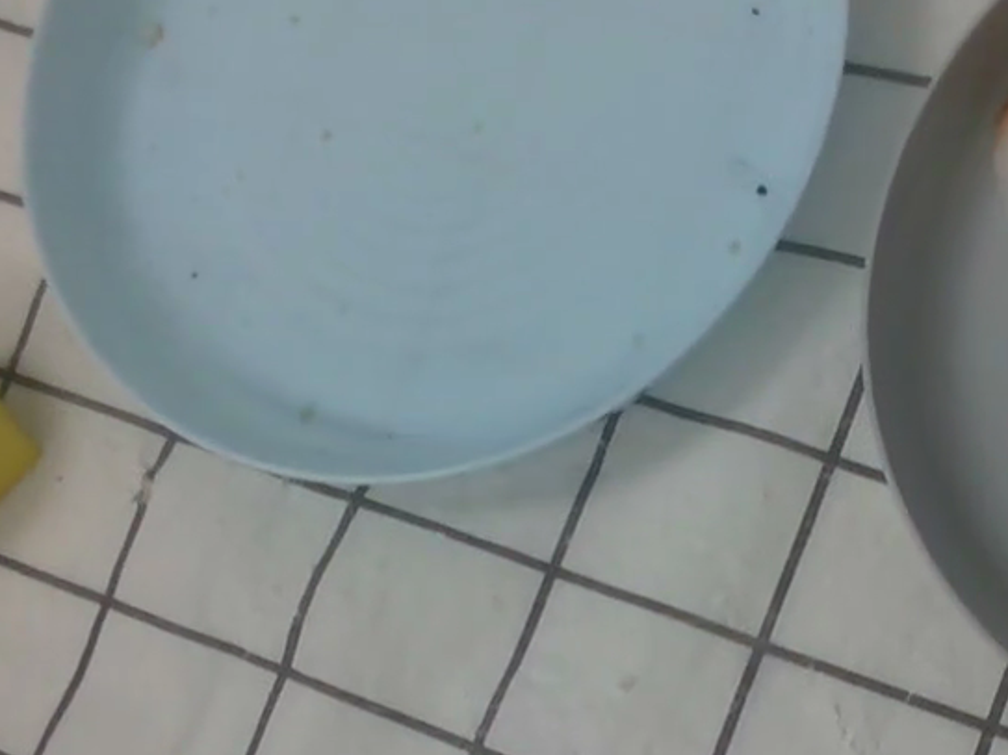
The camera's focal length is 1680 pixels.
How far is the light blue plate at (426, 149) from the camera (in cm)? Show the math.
Physical size ≈ 17.4 cm
Edges: (28, 203), (793, 203)
Apparent size = 793 - 28 = 765 px
Distance from the camera = focal length × physical size / apparent size = 1680 × 17.4 / 765 = 38.2 cm
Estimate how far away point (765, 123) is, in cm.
35.1
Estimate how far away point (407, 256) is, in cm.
36.9
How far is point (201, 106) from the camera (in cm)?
39.0
